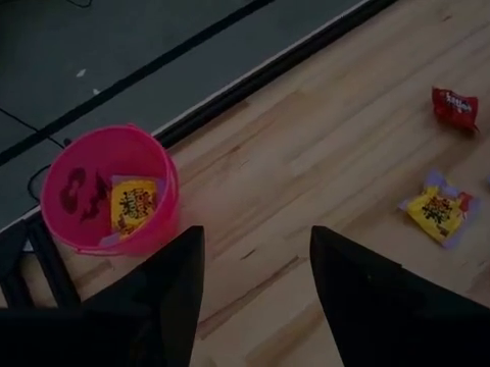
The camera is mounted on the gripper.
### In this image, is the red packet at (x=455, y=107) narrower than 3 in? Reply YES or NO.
YES.

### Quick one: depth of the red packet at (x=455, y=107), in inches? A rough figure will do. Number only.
18

